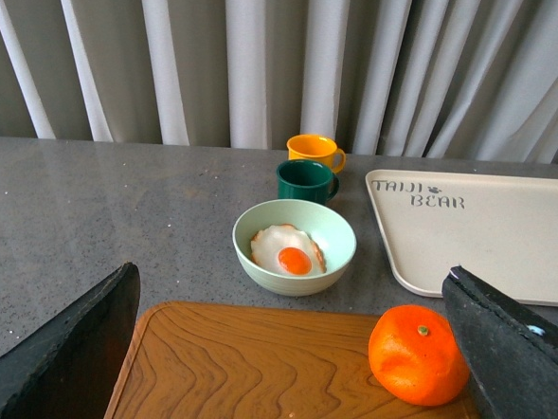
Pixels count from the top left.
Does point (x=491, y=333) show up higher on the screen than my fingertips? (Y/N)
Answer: N
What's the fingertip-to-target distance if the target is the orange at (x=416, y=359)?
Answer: 22.2 centimetres
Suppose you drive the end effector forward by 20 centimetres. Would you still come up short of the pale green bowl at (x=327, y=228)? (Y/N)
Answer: Y
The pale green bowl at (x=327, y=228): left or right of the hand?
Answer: right
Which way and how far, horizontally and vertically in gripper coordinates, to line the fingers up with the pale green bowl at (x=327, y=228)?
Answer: right: 7.6 centimetres, down: 18.2 centimetres
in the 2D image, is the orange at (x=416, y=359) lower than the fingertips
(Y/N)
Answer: Y
